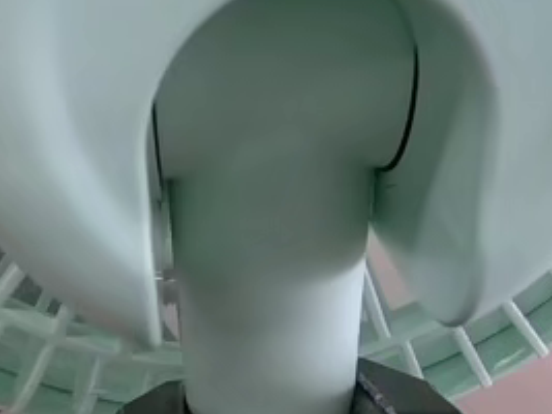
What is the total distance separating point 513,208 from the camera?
0.196 ft

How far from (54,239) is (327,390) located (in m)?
0.035

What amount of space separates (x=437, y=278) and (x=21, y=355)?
5.4 centimetres

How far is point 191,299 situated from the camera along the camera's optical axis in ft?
0.239

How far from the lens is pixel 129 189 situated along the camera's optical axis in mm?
55

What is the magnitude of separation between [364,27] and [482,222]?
1.6cm

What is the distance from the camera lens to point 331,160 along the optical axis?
0.216 ft

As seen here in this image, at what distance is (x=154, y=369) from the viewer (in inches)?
4.00

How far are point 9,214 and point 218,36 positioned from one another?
19 mm

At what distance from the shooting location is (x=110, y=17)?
0.054m

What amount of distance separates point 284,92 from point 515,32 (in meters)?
0.016

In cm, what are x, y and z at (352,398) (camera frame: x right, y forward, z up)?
(0.8, 8.2, -2.0)

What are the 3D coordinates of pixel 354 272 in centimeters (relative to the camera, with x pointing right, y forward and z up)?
(0.7, 7.5, -0.6)

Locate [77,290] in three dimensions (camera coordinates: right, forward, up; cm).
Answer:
(-1.4, 5.7, -0.6)

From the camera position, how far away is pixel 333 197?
6.8cm

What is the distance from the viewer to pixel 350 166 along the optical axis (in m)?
0.067

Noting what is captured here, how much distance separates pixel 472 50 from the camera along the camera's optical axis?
0.057 meters
